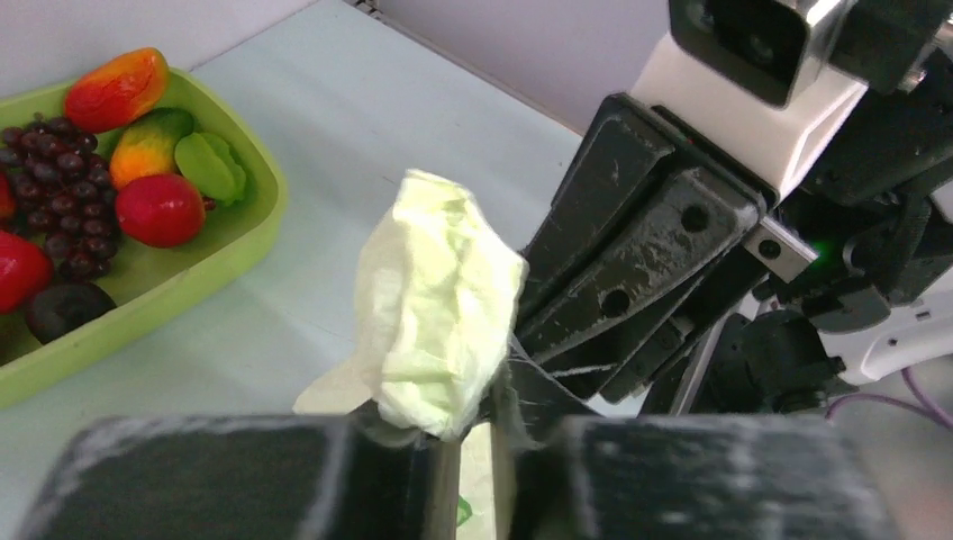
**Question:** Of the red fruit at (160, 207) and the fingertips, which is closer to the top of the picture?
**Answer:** the red fruit at (160, 207)

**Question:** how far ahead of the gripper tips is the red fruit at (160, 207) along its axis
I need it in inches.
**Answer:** 10.1 in

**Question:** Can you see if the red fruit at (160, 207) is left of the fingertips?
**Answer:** yes

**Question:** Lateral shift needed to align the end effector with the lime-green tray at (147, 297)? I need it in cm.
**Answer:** left by 27.4 cm

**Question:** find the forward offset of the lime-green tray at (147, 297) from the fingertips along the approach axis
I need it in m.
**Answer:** 0.158 m

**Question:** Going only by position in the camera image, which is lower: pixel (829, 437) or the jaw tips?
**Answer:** pixel (829, 437)

